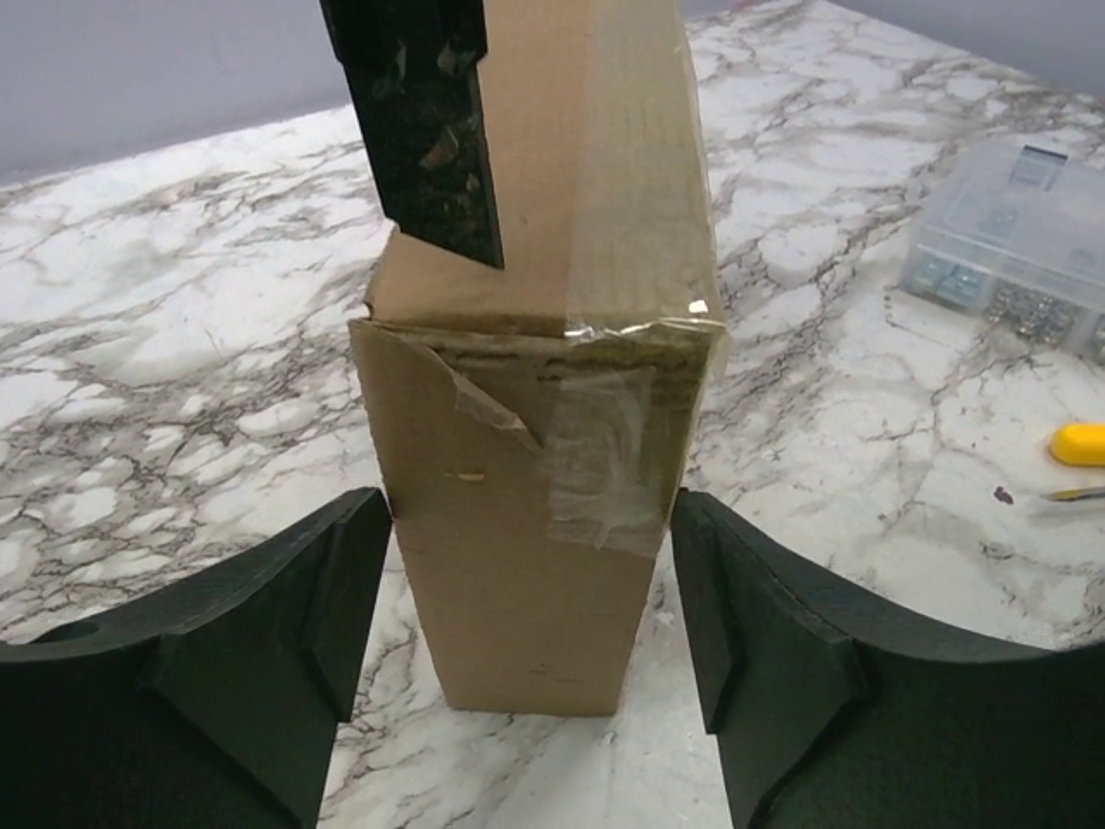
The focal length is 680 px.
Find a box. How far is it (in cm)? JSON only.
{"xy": [536, 387], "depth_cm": 11.3}
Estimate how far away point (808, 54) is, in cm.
66.0
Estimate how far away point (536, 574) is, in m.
0.160
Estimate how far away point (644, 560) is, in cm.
15.4
